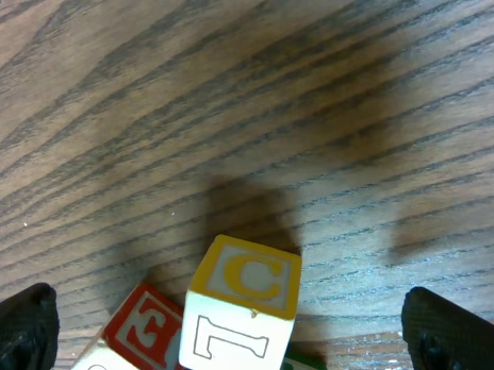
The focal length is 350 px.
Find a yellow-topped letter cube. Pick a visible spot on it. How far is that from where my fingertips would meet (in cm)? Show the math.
Where the fingertips would meet: at (236, 303), depth ≈ 9.5 cm
Yellow-topped letter cube: at (244, 289), depth ≈ 9.6 cm
Forward = object depth - fingertip depth = 9.6 - 9.5 = 0.1 cm
Right of the fingertips ≈ 0.2 cm
Down from the fingertips ≈ -0.4 cm
Distance = √(forward² + right² + down²) = √(0.1² + 0.2² + (-0.4)²) = 0.5 cm
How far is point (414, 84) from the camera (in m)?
0.088
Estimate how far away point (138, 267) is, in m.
0.134
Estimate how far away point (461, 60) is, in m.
0.083
